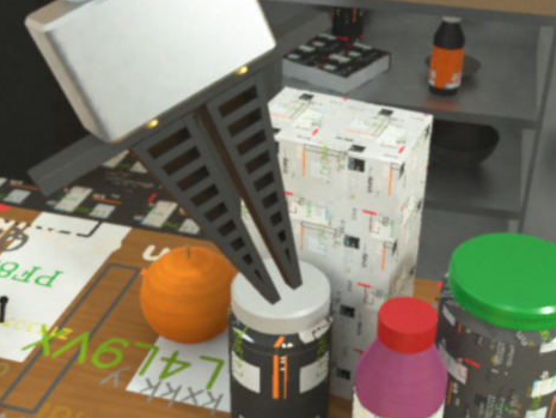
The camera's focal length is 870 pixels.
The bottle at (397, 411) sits 44.2 centimetres from the camera.
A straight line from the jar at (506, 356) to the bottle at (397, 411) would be 6.3 centimetres long.
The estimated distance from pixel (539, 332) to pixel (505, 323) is 1.9 centimetres.
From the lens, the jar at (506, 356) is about 44.5 centimetres away.
